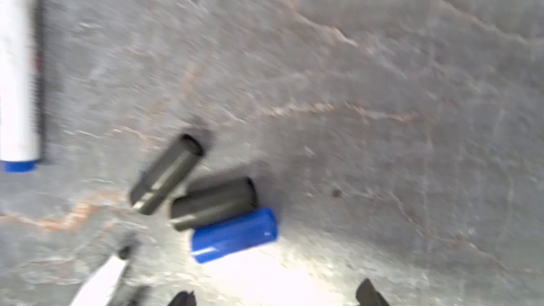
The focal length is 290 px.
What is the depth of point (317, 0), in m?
0.109
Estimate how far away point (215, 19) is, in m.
0.117
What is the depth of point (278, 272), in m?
0.126
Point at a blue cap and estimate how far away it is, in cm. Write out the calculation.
Location: (218, 240)
Edge pixels: (191, 248), (276, 222)
Apparent size = √((276 - 191)² + (248 - 222)²) = 89 px
Real size ≈ 3.6 cm
Distance from the camera = focal length · real size / apparent size = 290 · 3.6 / 89 = 11.7 cm
